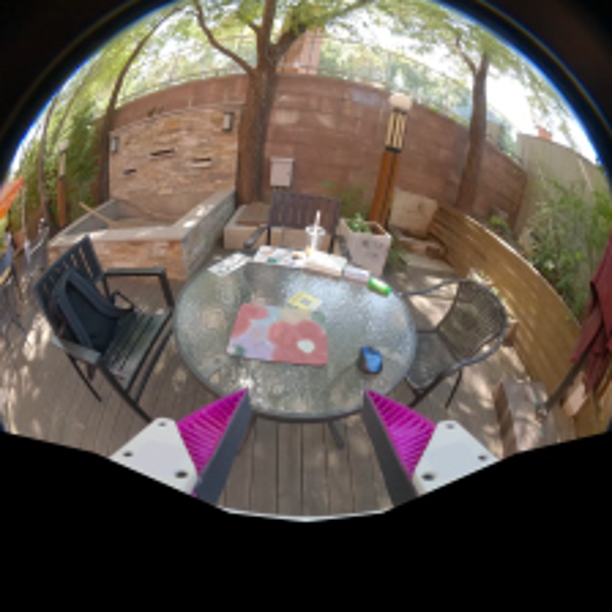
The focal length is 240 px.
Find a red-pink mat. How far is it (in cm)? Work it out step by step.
Pixel: (274, 334)
Edges: (234, 326), (325, 344)
Apparent span = sqrt((325 - 234)^2 + (344 - 326)^2) = 93 px
Physical span ≈ 25.7 cm
Distance = focal length * physical span / apparent span = 240 * 25.7 / 93 = 66.3 cm
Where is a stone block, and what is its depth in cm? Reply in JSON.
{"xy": [165, 233], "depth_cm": 174.5}
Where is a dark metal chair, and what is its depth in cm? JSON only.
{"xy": [140, 345], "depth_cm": 86.7}
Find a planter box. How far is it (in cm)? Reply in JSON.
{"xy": [364, 247], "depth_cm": 212.4}
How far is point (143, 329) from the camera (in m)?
0.943
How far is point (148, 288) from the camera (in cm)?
189.3
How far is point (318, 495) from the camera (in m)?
0.832
